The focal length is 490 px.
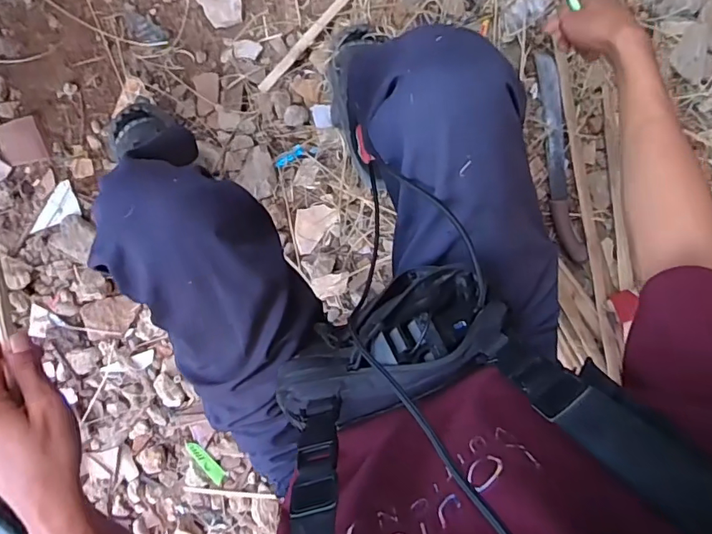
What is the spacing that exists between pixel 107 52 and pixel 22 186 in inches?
12.15

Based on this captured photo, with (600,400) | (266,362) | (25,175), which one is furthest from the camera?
(25,175)

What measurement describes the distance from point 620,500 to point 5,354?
446mm

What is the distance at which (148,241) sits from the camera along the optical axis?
1.359 feet

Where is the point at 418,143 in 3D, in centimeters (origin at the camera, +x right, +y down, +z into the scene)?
(5.8, -11.5, 46.0)

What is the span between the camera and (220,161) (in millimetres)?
963

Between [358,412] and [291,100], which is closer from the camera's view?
[358,412]

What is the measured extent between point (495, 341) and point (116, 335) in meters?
0.831

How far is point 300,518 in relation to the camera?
350 millimetres

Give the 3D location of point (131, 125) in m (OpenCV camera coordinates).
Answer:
(-0.399, -0.251, 0.878)

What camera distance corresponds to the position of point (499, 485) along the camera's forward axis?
0.326 metres

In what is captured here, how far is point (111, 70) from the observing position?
96.2 cm

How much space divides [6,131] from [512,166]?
0.971 meters

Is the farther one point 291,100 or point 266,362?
point 291,100

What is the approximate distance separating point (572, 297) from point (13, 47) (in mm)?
1197

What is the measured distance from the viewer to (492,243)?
48.9cm

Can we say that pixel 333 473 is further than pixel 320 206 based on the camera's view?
No

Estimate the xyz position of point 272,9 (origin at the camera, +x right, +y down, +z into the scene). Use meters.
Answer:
(-0.162, -0.499, 0.956)

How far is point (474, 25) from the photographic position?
3.204 ft

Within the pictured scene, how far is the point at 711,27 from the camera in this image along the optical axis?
981mm

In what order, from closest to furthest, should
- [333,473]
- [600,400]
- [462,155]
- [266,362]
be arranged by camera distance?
[600,400] < [333,473] < [462,155] < [266,362]

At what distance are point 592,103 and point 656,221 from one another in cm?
61.6

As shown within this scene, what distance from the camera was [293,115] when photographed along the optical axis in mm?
936
